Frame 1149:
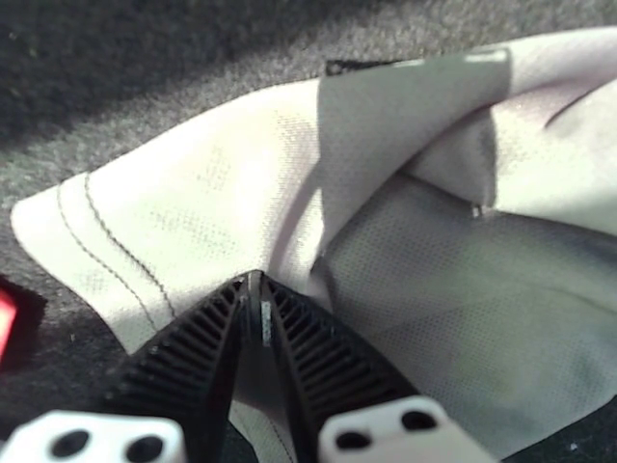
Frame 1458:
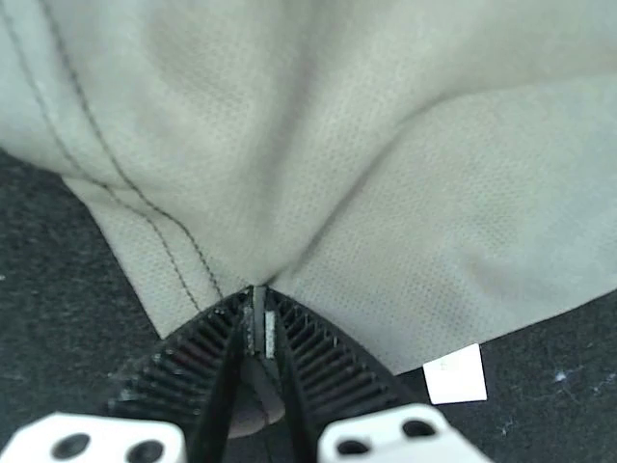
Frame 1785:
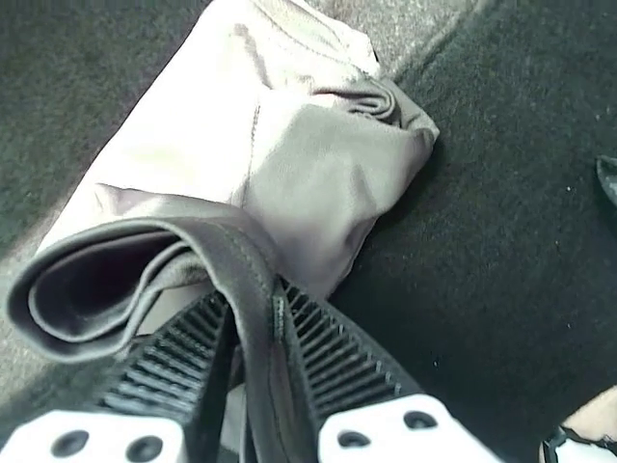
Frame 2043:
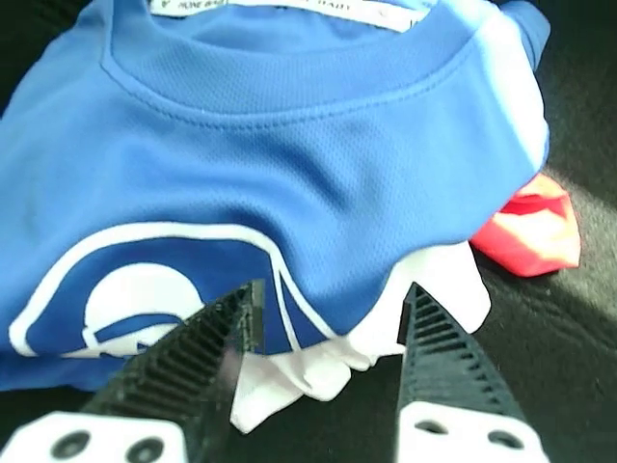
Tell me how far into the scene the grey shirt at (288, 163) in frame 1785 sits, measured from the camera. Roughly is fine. approx. 19 centimeters
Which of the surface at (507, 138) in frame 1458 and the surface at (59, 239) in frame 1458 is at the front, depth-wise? the surface at (59, 239) in frame 1458
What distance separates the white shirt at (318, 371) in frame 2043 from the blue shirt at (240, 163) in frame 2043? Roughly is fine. approx. 11 centimeters
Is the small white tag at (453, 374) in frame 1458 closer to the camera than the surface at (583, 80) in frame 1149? no
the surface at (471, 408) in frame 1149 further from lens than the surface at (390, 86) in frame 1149 yes
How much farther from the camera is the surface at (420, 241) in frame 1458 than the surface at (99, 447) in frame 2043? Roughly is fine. 9 centimeters
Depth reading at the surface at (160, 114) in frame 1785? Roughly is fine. approx. 20 centimeters
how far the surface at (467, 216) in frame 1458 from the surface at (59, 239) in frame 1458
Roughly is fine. approx. 13 centimeters
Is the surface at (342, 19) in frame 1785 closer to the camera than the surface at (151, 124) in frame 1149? no
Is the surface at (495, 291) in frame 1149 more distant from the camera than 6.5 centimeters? yes
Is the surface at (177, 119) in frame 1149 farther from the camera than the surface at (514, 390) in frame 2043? no
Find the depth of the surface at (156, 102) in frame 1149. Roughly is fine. approx. 11 centimeters
